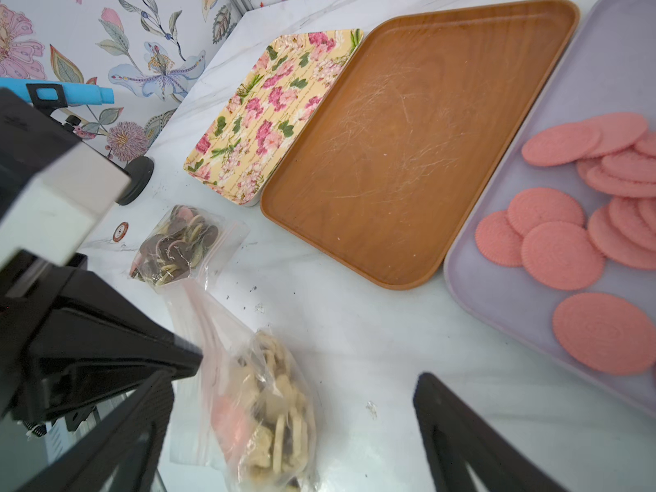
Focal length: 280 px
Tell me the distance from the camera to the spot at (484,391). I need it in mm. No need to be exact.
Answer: 198 mm
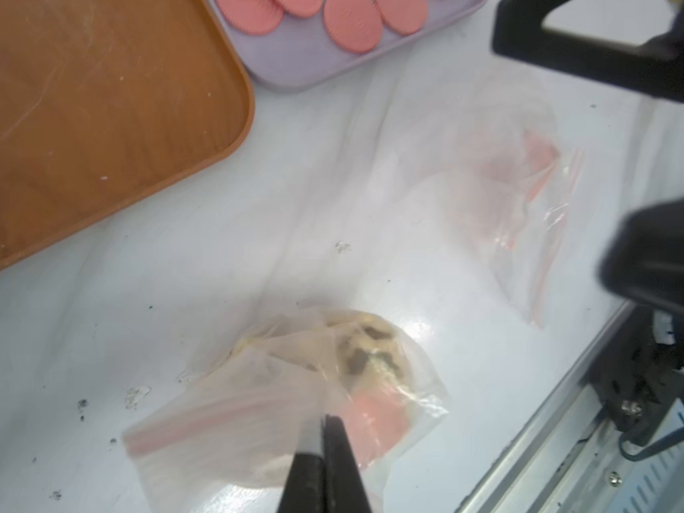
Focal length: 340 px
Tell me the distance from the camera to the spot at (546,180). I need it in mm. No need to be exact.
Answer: 283 mm
